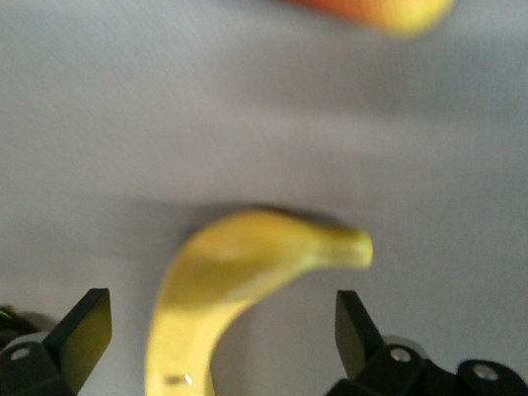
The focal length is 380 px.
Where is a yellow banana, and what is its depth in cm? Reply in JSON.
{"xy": [247, 255], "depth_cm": 16.4}
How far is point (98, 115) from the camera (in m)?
0.18
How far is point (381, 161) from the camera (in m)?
0.17
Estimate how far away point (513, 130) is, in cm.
16.3
